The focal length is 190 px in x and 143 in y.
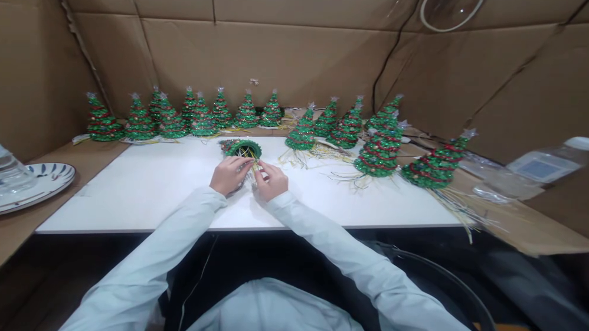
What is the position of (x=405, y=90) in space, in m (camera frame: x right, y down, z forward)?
(0.429, -0.399, 0.800)

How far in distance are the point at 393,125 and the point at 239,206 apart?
1.662 ft

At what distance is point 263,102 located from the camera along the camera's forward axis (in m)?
0.74

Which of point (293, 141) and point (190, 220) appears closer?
point (190, 220)

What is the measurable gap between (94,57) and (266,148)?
71.6 centimetres

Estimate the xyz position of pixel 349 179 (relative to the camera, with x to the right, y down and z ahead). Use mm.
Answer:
(137, 43, 540)

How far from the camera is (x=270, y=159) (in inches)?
22.08

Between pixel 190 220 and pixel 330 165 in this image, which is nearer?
pixel 190 220

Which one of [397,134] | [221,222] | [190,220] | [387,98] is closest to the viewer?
[190,220]

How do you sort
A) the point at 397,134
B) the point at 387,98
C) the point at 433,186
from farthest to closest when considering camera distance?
the point at 387,98, the point at 433,186, the point at 397,134

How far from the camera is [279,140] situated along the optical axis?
2.271 feet

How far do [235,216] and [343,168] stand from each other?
13.88 inches

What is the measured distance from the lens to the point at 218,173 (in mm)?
374

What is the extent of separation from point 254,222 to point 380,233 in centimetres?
88.8

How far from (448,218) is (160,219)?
1.942ft

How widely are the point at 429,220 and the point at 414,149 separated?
1.290 feet

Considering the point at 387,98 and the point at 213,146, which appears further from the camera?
the point at 387,98

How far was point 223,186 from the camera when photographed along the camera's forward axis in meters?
0.37

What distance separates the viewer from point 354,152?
2.227 feet

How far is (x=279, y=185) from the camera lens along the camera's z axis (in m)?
0.38

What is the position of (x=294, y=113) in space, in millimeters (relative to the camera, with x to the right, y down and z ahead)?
(-2, -377, 1002)

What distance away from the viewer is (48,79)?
336 millimetres

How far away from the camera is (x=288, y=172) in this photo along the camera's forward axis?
523 millimetres
